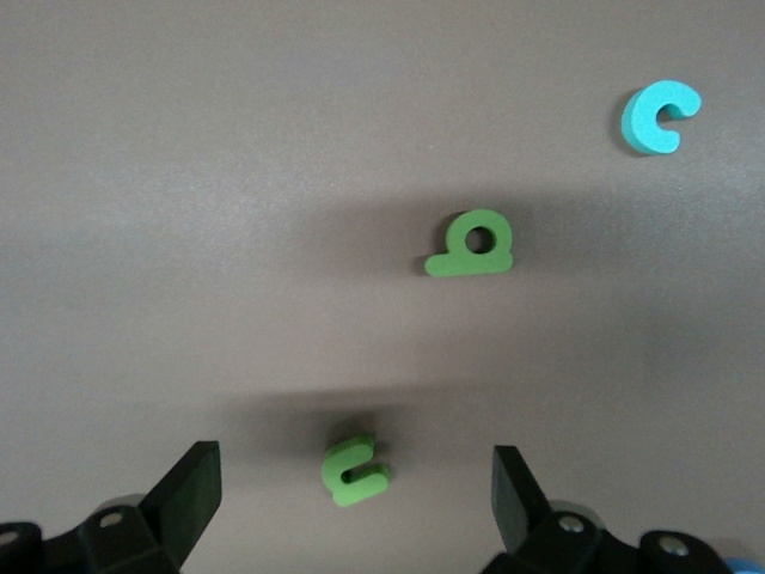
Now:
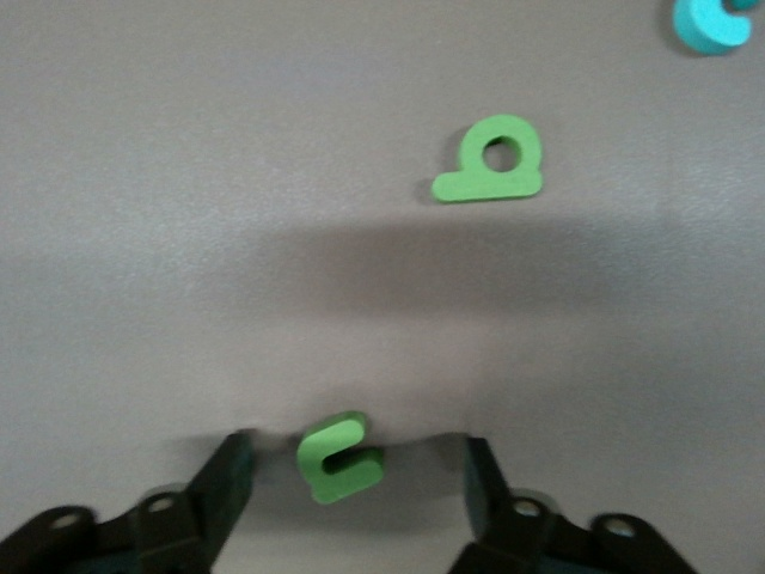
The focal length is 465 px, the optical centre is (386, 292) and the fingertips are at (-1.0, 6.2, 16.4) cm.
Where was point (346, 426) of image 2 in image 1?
[358, 448]
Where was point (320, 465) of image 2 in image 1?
[339, 477]
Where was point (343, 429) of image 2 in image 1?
[356, 451]
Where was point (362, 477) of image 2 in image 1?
[373, 486]
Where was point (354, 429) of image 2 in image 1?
[365, 451]
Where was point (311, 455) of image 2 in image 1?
[331, 469]
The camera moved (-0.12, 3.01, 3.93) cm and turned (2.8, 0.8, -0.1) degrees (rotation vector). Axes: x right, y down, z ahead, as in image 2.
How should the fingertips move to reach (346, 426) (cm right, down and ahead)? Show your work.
Match in image 1: (358, 448)
Lens distortion: small
Corrected for the turn = (358, 448) rotated by (-2.8, -0.8, 0.1) degrees = (351, 474)
Parallax in y = 474 - 426 = 48 px
Pixels from centre = 474 - 292 = 182 px
Depth = (focal length * move down - pixels from centre * move ahead) / parallax = (465 * 3.01 - 182 * 3.93) / 48 = (1399.65 - 715.26) / 48 = 684.39 / 48 = 14.3 cm
Right of the camera = (x - centre x) * depth / focal length = (346 - 386) * 14.3 / 465 = -1.2 cm
Down from the camera = (y - centre y) * depth / focal length = (426 - 292) * 14.3 / 465 = 4.1 cm
From the fingertips = (right, down, depth) - fingertips = (-1.2, 4.1, 14.3) - (-1.0, 6.2, 16.4) = (-0.2, -2.1, -2.1) cm
Between the fingers? no
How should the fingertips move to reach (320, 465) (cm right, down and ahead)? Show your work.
Match in image 1: (339, 477)
Lens distortion: small
Corrected for the turn = (339, 477) rotated by (-2.8, -0.8, 0.1) degrees = (331, 504)
Parallax in y = 504 - 465 = 39 px
Pixels from centre = 504 - 292 = 212 px
Depth = (focal length * move down - pixels from centre * move ahead) / parallax = (465 * 3.01 - 212 * 3.93) / 39 = (1399.65 - 833.16) / 39 = 566.49 / 39 = 14.5 cm
Right of the camera = (x - centre x) * depth / focal length = (320 - 386) * 14.5 / 465 = -2.1 cm
Down from the camera = (y - centre y) * depth / focal length = (465 - 292) * 14.5 / 465 = 5.4 cm
From the fingertips = (right, down, depth) - fingertips = (-2.1, 5.4, 14.5) - (-1.0, 6.2, 16.4) = (-1.1, -0.8, -1.9) cm
Between the fingers? yes
